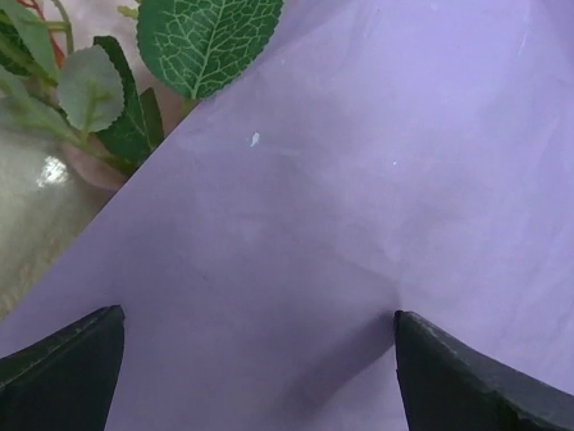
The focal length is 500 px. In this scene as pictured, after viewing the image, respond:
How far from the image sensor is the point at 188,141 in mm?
135

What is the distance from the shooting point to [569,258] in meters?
0.170

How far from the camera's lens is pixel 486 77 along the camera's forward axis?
154 millimetres

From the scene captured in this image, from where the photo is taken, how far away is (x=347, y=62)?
14.0cm

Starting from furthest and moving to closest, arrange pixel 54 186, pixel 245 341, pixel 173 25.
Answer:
1. pixel 54 186
2. pixel 245 341
3. pixel 173 25

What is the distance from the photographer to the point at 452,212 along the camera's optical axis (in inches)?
6.03

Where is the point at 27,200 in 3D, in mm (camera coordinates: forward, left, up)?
(173, 90, 5)

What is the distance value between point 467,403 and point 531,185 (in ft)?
0.313

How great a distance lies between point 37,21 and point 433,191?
124 millimetres

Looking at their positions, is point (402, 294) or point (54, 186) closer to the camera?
point (402, 294)

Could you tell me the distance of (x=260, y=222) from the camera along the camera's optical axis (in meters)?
0.142

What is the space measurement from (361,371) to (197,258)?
63mm

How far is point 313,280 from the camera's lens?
0.147 metres

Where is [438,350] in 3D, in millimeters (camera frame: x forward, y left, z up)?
(108, -33, -30)

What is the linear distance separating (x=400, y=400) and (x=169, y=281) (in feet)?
0.271

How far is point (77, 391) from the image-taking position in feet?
0.368

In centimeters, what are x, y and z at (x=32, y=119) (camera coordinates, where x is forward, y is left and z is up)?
(14.5, 7.4, 2.8)

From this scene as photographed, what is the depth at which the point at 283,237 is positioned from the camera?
5.66 inches

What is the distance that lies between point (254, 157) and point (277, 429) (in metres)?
0.086

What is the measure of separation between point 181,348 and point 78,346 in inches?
1.53

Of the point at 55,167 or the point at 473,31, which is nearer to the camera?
the point at 473,31

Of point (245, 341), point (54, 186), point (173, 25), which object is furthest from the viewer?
point (54, 186)

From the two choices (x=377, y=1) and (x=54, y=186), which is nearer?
(x=377, y=1)
